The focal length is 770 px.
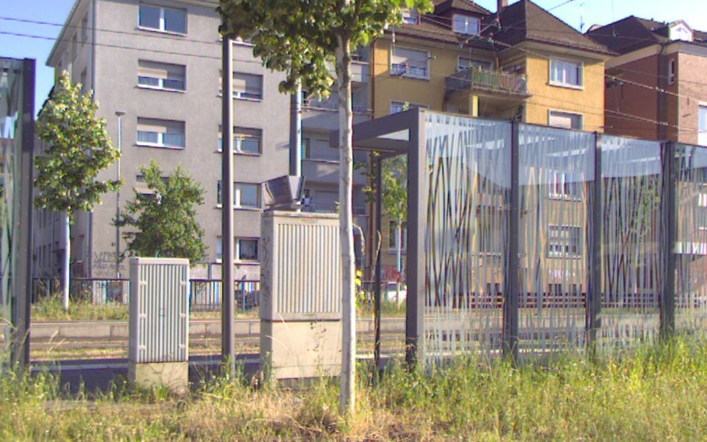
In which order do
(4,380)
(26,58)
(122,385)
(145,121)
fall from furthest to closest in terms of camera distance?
(145,121)
(122,385)
(26,58)
(4,380)

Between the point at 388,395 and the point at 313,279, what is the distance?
4.13 ft

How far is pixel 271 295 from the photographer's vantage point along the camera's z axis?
6991mm

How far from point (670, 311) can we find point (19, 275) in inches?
288

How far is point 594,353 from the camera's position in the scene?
8625mm

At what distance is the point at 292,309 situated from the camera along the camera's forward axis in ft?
23.2

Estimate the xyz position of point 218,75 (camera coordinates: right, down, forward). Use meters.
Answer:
(-1.22, -1.25, 6.90)

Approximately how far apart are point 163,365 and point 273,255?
1381 mm

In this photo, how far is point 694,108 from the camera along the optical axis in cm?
5598

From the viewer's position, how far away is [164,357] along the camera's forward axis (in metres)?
6.51

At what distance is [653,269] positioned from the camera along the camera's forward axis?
9319 millimetres

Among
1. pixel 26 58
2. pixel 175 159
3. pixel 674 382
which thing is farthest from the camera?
pixel 175 159

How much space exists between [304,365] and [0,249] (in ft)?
9.40

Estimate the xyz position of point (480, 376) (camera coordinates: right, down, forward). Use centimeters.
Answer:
(124, 147, 760)

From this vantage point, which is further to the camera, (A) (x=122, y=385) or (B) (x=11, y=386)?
(A) (x=122, y=385)

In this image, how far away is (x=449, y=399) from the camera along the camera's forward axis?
6843 millimetres

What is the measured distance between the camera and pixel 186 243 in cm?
3330

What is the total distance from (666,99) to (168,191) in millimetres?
36451

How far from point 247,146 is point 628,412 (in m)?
35.2

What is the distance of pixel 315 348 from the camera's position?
23.4ft

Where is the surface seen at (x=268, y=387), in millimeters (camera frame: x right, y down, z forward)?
(-753, 1413, 6673)

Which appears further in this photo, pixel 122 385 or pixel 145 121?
pixel 145 121

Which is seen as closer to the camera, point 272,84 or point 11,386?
point 11,386
